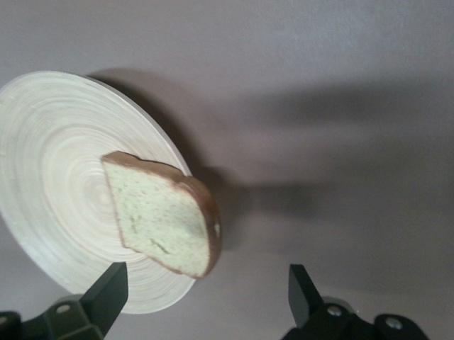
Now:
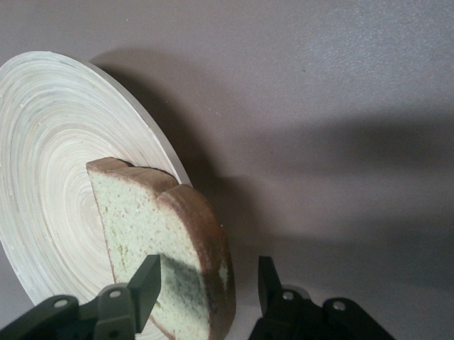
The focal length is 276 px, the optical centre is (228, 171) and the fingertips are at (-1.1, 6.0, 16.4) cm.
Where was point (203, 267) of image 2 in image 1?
[206, 224]
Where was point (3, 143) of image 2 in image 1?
[9, 135]
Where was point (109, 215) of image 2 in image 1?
[122, 195]
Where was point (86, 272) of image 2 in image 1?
[89, 238]
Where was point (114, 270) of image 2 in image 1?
[123, 233]
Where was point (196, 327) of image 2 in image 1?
[199, 260]
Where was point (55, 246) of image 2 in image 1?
[57, 219]
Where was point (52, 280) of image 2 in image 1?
[56, 246]
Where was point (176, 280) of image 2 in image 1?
[185, 234]
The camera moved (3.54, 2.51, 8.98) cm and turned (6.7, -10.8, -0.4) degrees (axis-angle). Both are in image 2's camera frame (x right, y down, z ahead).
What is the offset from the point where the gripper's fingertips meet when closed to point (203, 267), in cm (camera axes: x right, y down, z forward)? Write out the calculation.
In image 1: (206, 224)
Lens distortion: small
Without the rotation = (206, 224) rotated by (-6.7, 10.8, 0.4) degrees = (258, 259)
Shift in x = 258 - 203 = 55 px
Pixels from centre = 258 - 228 = 30 px
Depth = (focal length * move right - pixels from centre * move ahead) / shift = (276 * 3.54 - 30 * 8.98) / 55 = (977.04 - 269.4) / 55 = 707.64 / 55 = 12.9 cm
Right of the camera = (x - centre x) * depth / focal length = (203 - 228) * 12.9 / 276 = -1.2 cm
Down from the camera = (y - centre y) * depth / focal length = (267 - 171) * 12.9 / 276 = 4.5 cm
From the fingertips = (right, down, depth) - fingertips = (-1.2, 4.5, 12.9) - (-1.1, 6.0, 16.4) = (-0.1, -1.5, -3.5) cm
Between the fingers? no
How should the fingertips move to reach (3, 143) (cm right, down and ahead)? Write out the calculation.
In image 1: (9, 135)
Lens distortion: small
Without the rotation = (9, 135) rotated by (-6.7, 10.8, 0.4) degrees = (85, 169)
Shift in x = 85 - 3 = 82 px
Pixels from centre = 85 - 228 = -143 px
Depth = (focal length * move right - pixels from centre * move ahead) / shift = (276 * 3.54 - (-143) * 8.98) / 82 = (977.04 - (-1284.14)) / 82 = 2261.18 / 82 = 27.6 cm
Right of the camera ≈ -22.8 cm
Down from the camera ≈ -2.8 cm
From the fingertips = (right, down, depth) - fingertips = (-22.8, -2.8, 27.6) - (-1.1, 6.0, 16.4) = (-21.7, -8.8, 11.2) cm
Between the fingers? no
